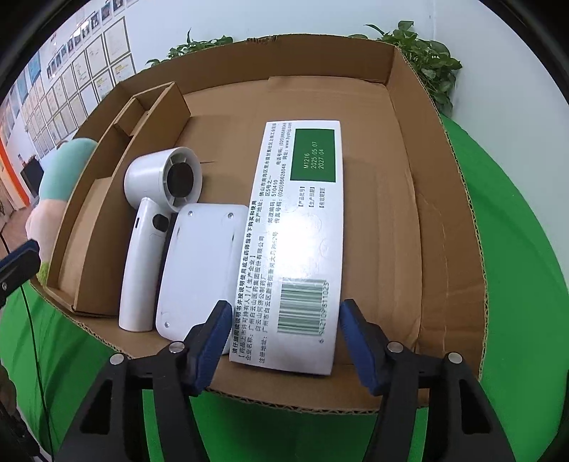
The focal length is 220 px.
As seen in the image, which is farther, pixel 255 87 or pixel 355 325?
pixel 255 87

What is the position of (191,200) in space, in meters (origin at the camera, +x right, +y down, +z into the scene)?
(-0.088, -0.043, 0.193)

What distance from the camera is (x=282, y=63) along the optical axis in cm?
21.2

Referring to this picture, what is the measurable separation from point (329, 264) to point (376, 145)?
0.141 meters

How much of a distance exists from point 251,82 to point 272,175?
19.0 centimetres

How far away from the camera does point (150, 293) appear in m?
0.157

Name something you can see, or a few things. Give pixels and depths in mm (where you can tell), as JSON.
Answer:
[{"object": "medicine box", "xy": [302, 227], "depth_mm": 150}, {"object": "fan", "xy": [160, 213], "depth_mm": 170}, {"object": "white case", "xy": [202, 263], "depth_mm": 157}, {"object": "tray", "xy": [444, 248]}]

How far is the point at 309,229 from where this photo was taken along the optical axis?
0.149 metres

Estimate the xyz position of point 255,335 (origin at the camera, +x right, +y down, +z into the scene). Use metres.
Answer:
(-0.018, 0.058, 0.130)

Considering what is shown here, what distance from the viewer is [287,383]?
0.115 m

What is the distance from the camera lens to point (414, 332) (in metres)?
0.145

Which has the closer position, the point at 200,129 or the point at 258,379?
the point at 258,379

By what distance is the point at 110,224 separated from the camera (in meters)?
0.151

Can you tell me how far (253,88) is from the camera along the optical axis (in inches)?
9.28

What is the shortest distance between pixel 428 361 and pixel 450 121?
2.871 ft

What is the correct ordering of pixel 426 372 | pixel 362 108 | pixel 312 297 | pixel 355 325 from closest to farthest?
pixel 426 372
pixel 355 325
pixel 312 297
pixel 362 108

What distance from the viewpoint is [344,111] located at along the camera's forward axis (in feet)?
0.680
